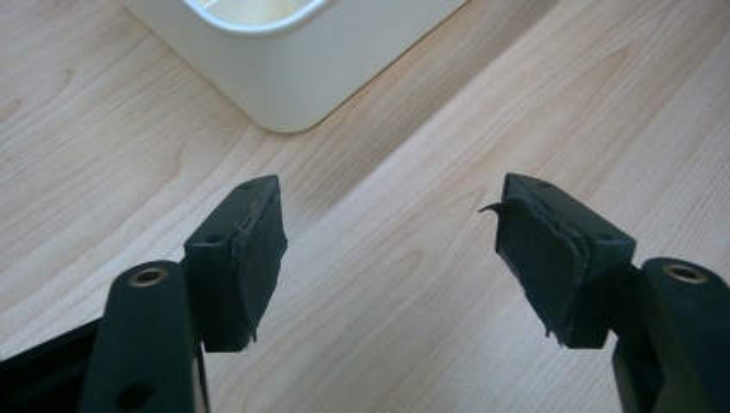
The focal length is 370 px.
Input: Along the viewing direction, how far away is the white divided tray located at (295, 78) in inches? A rough figure will do. Say it as you would aloud.
Output: Six inches.
Input: Estimate the camera's range to point (371, 190). Give it in inches. A rough figure will do. Say it as you would aloud.
Output: Eight inches.
Input: Which one is more distant from the lens: point (419, 362) or point (612, 21)?
Output: Point (612, 21).
Input: Depth to point (173, 184), please. Give it in inches. A rough figure will do. Say it as you would aloud.
Output: Eight inches.
Input: what's the real distance point (47, 255) to the white divided tray located at (295, 78)
Give it in inches. A rough figure will do. Say it as you would aloud.
Output: Six inches.
Input: Find the distance between point (341, 226) and point (612, 21). Give it in inches. A rough figure will do. Say it as you would aloud.
Output: Nine inches.
Input: Give me the depth of point (346, 71). Give it in inches. A rough figure will do. Say it as you would aloud.
Output: Seven inches.
